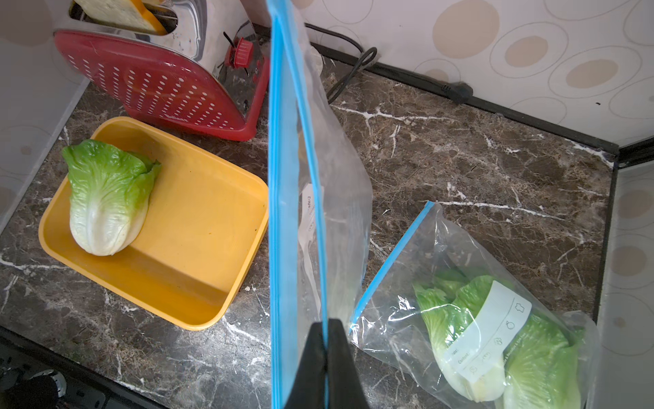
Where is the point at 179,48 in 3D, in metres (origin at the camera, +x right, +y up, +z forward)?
(-0.194, 0.191, 0.302)

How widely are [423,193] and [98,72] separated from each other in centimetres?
57.6

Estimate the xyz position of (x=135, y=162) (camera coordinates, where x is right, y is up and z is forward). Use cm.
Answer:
(-32.2, 6.4, 38.5)

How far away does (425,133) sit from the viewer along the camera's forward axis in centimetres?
47.8

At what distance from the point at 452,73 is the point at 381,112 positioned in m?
0.17

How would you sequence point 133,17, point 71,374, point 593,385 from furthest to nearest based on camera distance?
point 71,374 > point 593,385 > point 133,17

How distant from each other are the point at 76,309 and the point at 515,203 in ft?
2.82

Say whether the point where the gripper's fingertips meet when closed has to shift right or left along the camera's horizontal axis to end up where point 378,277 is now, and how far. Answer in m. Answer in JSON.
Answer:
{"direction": "right", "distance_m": 0.086}

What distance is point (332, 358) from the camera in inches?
2.82

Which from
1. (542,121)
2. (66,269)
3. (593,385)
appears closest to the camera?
(593,385)

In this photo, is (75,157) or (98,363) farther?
(98,363)

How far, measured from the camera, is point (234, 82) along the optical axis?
1.242ft

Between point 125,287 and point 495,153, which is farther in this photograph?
point 495,153

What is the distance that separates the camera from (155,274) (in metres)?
0.42

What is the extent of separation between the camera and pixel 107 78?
0.35 meters

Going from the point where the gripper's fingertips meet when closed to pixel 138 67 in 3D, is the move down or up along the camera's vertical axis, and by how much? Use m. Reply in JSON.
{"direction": "up", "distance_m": 0.224}

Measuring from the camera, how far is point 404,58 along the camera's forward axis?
19.61 inches

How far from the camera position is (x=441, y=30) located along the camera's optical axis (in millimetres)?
423

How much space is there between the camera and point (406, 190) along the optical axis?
0.46 meters

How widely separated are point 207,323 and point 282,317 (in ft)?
1.13

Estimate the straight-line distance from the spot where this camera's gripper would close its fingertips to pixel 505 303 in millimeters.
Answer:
347

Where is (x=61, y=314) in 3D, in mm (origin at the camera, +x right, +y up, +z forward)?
(-494, -192, 425)

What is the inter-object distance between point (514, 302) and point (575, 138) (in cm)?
40.7

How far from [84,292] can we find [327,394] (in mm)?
594

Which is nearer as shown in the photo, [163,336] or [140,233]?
[163,336]

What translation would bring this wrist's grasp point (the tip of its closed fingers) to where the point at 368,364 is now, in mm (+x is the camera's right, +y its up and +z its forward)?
(75, -216, 310)

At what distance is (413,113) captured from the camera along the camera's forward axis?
0.49 metres
